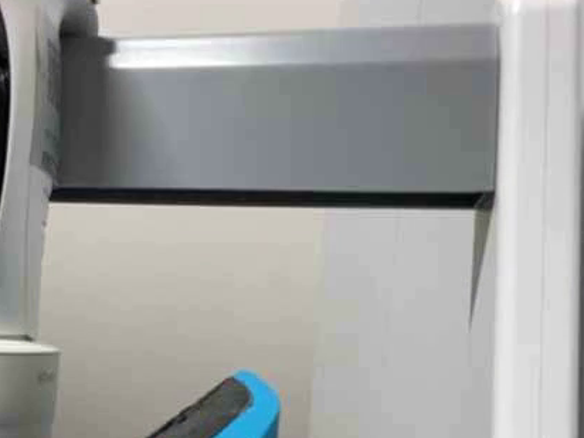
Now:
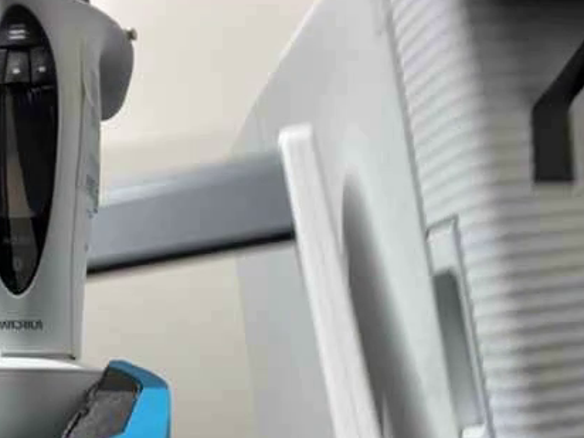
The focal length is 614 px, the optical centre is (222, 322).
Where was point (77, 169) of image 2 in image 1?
moved
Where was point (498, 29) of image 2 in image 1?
out of view
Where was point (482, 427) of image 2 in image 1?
out of view
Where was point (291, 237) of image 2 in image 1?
[473, 201]
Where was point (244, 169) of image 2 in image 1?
[422, 52]
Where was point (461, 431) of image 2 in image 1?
out of view
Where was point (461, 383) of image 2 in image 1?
out of view
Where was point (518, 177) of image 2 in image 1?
out of view
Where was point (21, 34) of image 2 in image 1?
moved
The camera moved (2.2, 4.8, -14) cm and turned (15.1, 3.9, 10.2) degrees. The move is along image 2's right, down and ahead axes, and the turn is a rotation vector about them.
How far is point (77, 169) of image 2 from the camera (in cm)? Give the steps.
Same point in image 1: it moved, so can't triangulate
Depth ≈ 12.9 cm
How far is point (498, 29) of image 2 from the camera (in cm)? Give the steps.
Same point in image 1: out of view, so can't triangulate
Depth ≈ 25.3 cm
